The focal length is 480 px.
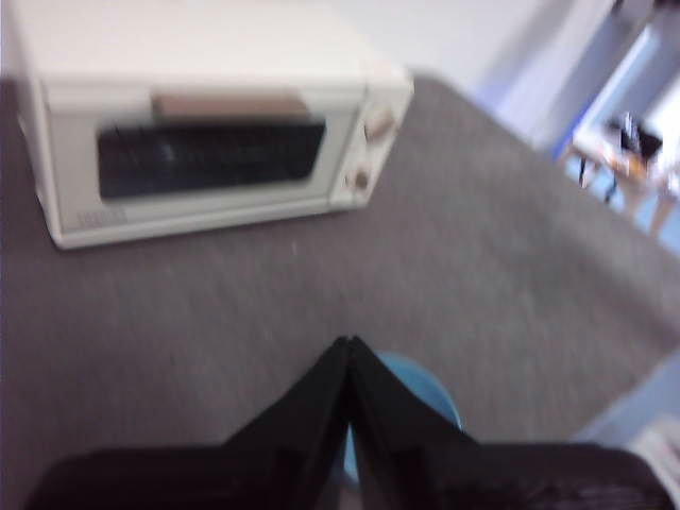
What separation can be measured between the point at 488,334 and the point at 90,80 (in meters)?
0.472

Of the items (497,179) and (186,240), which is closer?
(186,240)

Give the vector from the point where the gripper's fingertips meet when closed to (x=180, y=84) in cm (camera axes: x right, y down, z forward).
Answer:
(-13.6, -16.7, 26.6)

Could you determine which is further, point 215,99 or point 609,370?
point 609,370

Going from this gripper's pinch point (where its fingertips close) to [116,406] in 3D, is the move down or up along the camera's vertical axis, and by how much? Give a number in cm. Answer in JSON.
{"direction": "down", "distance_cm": 9.1}

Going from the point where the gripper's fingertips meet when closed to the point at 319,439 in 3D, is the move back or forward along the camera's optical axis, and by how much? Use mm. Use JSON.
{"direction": "back", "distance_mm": 41}

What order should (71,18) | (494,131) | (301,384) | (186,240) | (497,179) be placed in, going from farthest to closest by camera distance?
(494,131) > (497,179) > (186,240) > (71,18) > (301,384)

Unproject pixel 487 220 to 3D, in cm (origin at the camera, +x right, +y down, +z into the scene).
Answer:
(21.5, -5.4, 74.6)

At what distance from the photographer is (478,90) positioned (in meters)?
1.381

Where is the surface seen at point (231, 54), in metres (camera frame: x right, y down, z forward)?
(-0.104, -0.179, 0.431)

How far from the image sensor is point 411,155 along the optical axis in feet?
2.694

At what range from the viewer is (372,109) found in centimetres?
52.2

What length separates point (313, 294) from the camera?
1.752ft

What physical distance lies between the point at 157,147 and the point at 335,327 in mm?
246

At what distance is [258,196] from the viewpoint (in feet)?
1.762

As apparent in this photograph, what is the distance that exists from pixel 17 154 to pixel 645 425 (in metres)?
0.774

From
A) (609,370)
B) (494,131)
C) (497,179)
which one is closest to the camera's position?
(609,370)

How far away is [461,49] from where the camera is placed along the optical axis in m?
1.205

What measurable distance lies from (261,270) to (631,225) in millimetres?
697

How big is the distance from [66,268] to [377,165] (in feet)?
1.170

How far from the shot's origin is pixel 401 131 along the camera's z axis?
2.860 ft

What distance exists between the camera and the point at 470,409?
48.9 cm

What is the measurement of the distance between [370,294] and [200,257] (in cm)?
19.5

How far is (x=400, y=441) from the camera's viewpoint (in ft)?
0.258

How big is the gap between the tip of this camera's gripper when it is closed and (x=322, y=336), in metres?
0.379

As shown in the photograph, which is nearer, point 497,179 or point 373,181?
point 373,181

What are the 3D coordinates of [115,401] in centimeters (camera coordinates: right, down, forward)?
(-18.7, 11.7, 39.0)
